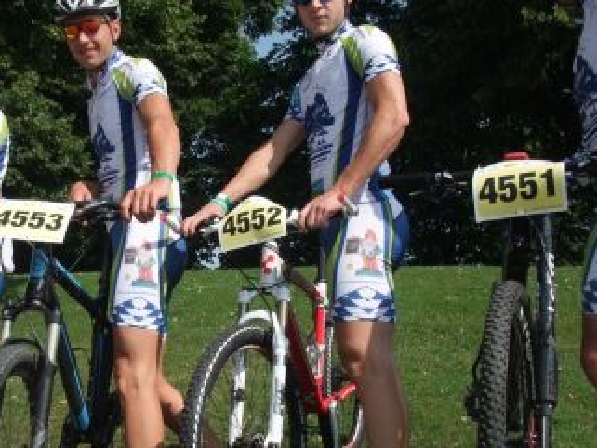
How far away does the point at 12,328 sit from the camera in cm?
418

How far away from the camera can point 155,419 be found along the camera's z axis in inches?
177

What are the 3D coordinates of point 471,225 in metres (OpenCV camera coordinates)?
(5.00, 0.07, 31.29)

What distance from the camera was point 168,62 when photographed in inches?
1242

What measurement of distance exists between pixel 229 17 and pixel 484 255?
1165 cm

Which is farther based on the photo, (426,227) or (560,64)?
(426,227)

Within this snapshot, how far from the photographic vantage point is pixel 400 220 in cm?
462

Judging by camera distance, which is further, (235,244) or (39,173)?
(39,173)

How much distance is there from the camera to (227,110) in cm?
3444

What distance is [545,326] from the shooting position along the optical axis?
3.80m

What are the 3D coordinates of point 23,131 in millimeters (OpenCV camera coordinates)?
(-7372, -2504, 28051)

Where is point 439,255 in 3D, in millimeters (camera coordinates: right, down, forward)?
(4202, 961, 32061)

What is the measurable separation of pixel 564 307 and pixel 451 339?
1.83 m

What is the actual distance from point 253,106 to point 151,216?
100ft

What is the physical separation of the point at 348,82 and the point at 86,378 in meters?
1.92

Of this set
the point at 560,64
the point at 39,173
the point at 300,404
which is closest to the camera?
the point at 300,404

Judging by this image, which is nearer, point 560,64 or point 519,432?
point 519,432

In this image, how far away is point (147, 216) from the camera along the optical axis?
13.7 ft

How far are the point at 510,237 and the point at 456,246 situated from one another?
27.7 metres

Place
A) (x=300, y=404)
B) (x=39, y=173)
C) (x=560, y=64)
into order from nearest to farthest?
(x=300, y=404)
(x=560, y=64)
(x=39, y=173)

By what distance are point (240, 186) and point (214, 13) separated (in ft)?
103

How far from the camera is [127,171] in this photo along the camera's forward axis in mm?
4802

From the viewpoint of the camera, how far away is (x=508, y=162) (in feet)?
13.0
